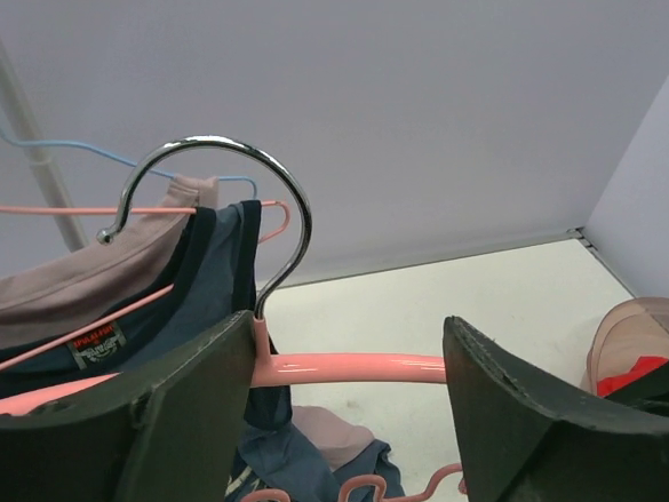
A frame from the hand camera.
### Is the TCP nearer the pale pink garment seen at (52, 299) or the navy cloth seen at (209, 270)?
the navy cloth

